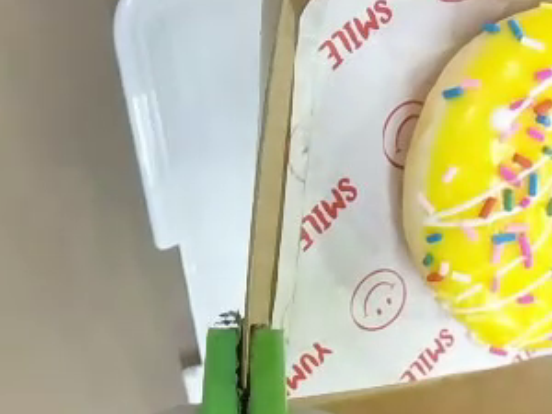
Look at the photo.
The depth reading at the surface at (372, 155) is 15.6 cm.
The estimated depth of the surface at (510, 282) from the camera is 15.6 cm.
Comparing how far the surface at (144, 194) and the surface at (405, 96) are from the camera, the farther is the surface at (144, 194).
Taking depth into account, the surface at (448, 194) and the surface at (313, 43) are 4.5 cm apart.
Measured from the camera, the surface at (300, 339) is 17.3 cm away.
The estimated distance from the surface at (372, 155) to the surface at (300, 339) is 5.2 cm.
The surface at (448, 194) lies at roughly 14.6 cm from the camera.
